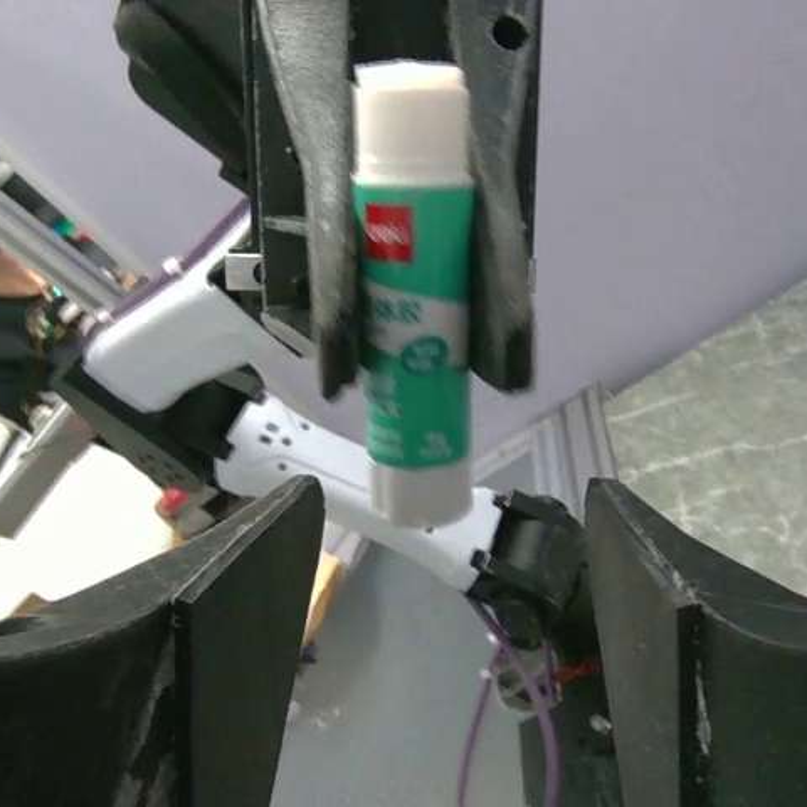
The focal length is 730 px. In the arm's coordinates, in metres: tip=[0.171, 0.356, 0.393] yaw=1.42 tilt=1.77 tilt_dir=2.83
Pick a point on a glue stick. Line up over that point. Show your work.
Glue stick: pixel (414, 197)
Where the gripper would land: right of the picture
Gap right in the picture ≈ 0.036 m, after correcting for the viewing angle (in raw pixels, the point is left of the landing spot)
Gap up in the picture ≈ -0.002 m
Picture right, in the arm's axes = (cos(yaw), sin(yaw)) = (cos(1.42), sin(1.42)) = (0.150, 0.989)
Picture up, in the arm's axes = (-sin(yaw), cos(yaw)) = (-0.989, 0.150)
Move = gap right × picture right + gap up × picture up = 0.036 × (0.150, 0.989) + (-0.002) × (-0.989, 0.150) = (0.007, 0.035) m
New position = tip + move = (0.171, 0.356) + (0.007, 0.035) = (0.178, 0.391) m
Length of the move = √(0.007² + 0.035²) = 0.036 m
Lined up to begin with (within 0.02 m)? 0.036 ≥ 0.02, so no
